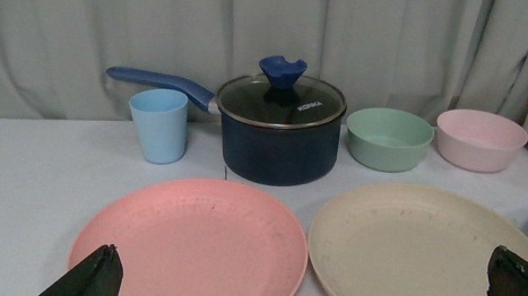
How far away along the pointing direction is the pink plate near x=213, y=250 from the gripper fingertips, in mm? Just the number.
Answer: 277
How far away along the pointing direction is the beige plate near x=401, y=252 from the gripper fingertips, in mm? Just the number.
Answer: 274
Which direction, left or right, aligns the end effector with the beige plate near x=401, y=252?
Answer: right
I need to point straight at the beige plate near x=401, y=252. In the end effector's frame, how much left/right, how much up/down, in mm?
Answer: right: 144 / down: 251
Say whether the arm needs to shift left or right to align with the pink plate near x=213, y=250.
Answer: left
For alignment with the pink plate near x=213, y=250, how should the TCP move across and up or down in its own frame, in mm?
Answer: left: 51 / down: 249
